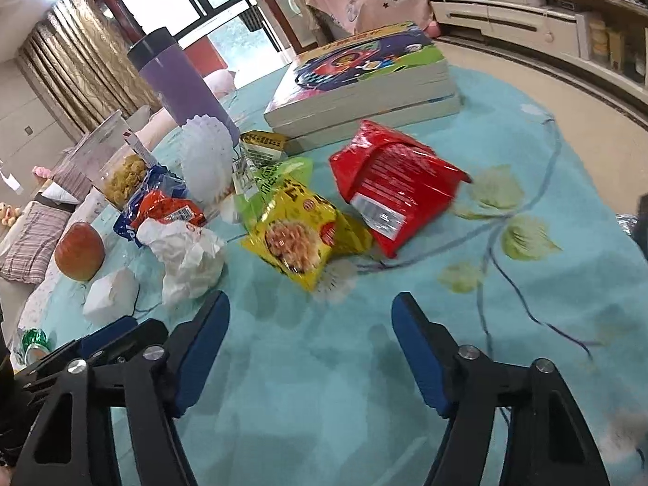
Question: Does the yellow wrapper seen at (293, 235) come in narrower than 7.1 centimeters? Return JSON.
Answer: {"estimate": true}

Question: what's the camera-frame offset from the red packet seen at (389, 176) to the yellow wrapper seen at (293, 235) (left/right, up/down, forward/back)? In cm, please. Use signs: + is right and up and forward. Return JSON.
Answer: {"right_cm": -5.1, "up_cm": -3.1, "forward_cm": -0.2}

